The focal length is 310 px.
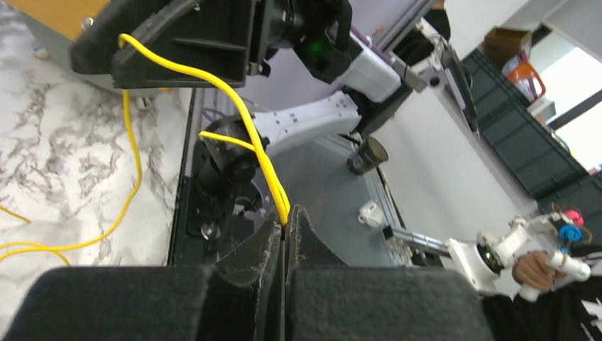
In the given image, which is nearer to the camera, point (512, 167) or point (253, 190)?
point (253, 190)

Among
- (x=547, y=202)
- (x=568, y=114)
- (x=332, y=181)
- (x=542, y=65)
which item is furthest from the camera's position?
(x=542, y=65)

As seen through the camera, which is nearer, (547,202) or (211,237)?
(211,237)

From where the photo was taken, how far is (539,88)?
6.697 ft

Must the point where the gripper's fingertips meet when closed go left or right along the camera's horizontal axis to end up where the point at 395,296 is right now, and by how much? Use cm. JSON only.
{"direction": "right", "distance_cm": 1.7}

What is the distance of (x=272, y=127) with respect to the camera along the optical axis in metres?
0.446

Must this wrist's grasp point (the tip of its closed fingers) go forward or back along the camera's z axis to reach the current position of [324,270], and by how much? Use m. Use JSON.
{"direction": "back", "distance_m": 0.115}

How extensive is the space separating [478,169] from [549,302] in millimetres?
1549

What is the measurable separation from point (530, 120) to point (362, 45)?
2.195m

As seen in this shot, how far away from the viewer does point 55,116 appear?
0.426m

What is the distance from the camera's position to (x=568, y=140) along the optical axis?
6.410 ft

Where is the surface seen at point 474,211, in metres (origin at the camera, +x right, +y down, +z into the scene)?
(1.201, 0.261, 2.146)

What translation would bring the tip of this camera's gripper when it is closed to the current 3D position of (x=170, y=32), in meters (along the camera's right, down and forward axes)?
(-0.061, -0.091, 0.007)

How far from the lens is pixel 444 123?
2482 millimetres

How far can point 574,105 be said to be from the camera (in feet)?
6.503

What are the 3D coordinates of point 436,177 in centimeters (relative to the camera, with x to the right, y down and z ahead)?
(105.0, 2.4, 241.5)

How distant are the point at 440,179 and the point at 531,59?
108.3 centimetres

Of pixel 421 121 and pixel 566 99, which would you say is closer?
pixel 566 99

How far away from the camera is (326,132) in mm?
518

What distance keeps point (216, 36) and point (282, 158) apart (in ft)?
1.721

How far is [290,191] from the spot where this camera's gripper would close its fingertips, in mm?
506

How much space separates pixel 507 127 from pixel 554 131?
0.897 feet

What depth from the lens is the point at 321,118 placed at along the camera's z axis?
490 millimetres

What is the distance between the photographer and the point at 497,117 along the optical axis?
2.169m

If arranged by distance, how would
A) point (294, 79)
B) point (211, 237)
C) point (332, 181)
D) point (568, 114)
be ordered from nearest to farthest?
point (211, 237) → point (294, 79) → point (332, 181) → point (568, 114)

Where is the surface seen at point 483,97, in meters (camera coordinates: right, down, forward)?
(1.315, -0.561, 2.236)

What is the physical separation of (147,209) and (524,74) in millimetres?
2509
